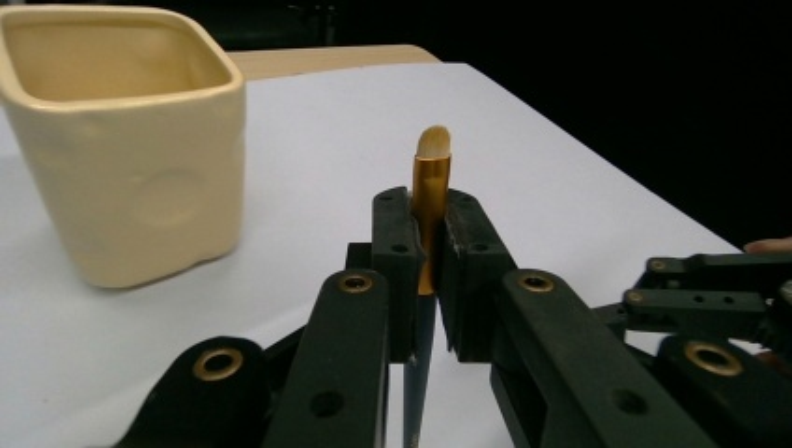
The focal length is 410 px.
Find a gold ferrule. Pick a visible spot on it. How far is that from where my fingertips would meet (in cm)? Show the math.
Where the fingertips would meet: at (413, 206), depth ≈ 10.8 cm
Gold ferrule: at (430, 168), depth ≈ 9.7 cm
Forward = object depth - fingertip depth = 9.7 - 10.8 = -1.1 cm
Right of the fingertips ≈ 0.4 cm
Down from the fingertips ≈ -0.9 cm
Distance = sqrt(forward^2 + right^2 + down^2) = sqrt((-1.1)^2 + 0.4^2 + (-0.9)^2) = 1.5 cm
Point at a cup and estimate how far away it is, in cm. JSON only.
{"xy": [122, 83], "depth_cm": 21.0}
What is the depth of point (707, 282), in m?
0.182
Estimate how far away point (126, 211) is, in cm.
17.4
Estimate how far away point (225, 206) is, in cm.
21.0
